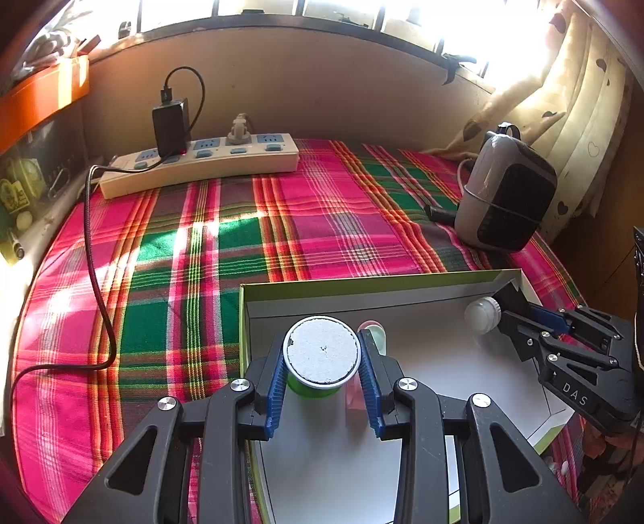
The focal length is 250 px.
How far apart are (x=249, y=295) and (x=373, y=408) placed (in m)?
0.088

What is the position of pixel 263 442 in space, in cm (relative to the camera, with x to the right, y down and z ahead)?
(-3.1, 8.8, 10.6)

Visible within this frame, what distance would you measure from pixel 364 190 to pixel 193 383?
10.23 inches

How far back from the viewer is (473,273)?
0.540ft

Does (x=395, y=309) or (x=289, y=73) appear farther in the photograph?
(x=289, y=73)

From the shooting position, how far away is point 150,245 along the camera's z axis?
176mm

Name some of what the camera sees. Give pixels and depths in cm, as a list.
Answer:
- white power strip (201,165): 23.5 cm
- small white capped jar (481,315): 15.4 cm
- white foil lid (322,355): 9.8 cm

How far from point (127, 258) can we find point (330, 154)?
0.292 meters

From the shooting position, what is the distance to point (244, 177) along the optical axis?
262 millimetres

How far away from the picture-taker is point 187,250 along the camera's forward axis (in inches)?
7.09

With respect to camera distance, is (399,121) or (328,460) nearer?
(328,460)

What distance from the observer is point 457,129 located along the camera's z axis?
421 mm

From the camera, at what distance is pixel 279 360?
0.310 ft

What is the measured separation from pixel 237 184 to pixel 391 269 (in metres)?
0.184

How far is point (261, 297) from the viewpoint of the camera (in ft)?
0.445

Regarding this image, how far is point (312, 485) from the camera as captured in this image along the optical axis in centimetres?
9.4

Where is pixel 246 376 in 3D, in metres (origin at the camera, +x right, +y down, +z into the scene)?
(-0.028, 0.037, 0.083)
